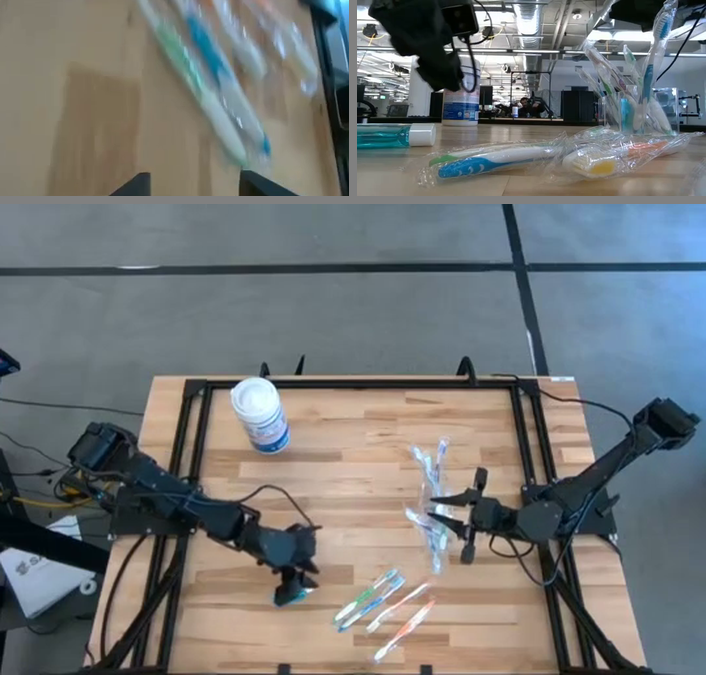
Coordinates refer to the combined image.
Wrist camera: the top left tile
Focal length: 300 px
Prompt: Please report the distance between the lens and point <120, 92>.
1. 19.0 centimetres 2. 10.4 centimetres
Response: 1

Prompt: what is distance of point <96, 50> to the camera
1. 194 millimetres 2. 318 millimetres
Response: 1

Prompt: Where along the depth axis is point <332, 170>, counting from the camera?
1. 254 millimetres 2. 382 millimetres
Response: 1

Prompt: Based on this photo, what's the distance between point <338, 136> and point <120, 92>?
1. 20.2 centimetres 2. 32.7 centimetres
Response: 1

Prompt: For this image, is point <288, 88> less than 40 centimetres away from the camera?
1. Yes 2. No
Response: 1

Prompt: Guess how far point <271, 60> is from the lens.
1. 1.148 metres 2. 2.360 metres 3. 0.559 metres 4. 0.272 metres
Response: 4

